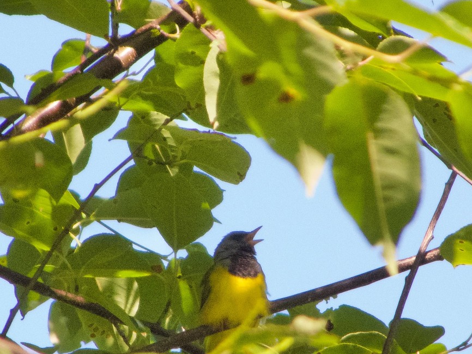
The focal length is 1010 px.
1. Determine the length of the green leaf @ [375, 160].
Around 83 mm, longest side.
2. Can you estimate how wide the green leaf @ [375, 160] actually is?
36 mm wide.
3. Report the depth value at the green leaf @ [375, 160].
Somewhere near 435 mm.
